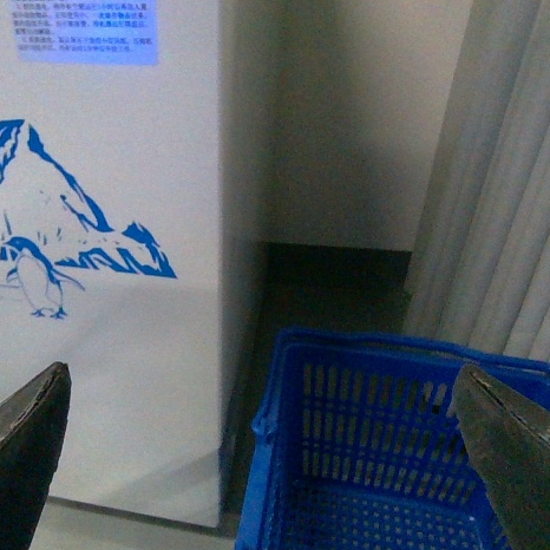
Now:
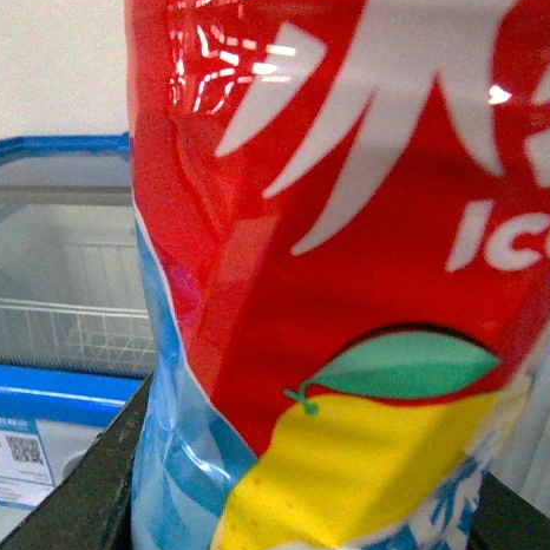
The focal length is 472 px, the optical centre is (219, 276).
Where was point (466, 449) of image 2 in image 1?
moved
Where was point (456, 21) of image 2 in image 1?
out of view
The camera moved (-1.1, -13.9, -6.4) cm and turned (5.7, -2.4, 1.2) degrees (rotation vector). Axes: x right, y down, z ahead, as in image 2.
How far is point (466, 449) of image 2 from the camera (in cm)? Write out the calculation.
Match in image 1: it moved, so can't triangulate
Depth ≈ 6.1 cm
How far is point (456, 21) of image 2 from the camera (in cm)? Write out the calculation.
Match in image 1: out of view, so can't triangulate
Depth ≈ 4.7 cm
